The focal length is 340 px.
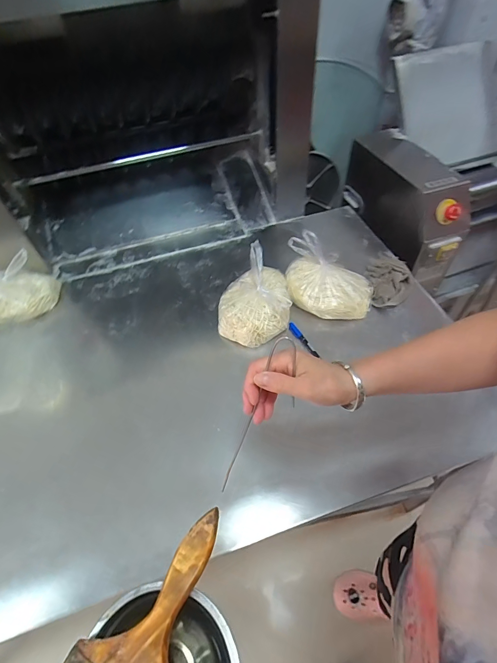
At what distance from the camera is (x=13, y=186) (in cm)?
84.6

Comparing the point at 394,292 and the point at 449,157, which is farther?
the point at 449,157

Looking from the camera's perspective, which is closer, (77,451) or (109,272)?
(77,451)

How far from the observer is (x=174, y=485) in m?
0.607

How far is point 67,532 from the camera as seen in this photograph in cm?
57.0

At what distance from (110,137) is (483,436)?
1079mm

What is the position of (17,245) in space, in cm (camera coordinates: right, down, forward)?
(-58.2, -21.7, 86.2)

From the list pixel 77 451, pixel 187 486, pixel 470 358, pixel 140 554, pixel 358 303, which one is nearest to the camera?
pixel 470 358

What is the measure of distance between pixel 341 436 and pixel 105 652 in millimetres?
467

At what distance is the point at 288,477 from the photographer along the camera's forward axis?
60.3 centimetres

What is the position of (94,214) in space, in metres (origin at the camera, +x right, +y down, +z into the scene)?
(-0.464, -0.355, 1.033)

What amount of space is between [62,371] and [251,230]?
62.3cm

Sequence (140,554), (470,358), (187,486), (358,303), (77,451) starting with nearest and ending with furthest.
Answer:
(470,358), (140,554), (187,486), (77,451), (358,303)

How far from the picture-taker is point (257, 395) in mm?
384

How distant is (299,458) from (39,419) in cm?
52.5

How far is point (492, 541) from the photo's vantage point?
0.652 ft

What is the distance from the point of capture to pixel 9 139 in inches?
31.84

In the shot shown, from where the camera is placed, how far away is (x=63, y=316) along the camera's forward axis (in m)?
0.864

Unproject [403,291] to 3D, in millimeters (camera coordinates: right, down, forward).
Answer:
(359, -92, 789)

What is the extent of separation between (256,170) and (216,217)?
21.0 cm

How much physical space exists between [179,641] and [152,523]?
256mm

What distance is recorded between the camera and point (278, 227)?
3.372 ft

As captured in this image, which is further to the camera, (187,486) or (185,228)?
(185,228)
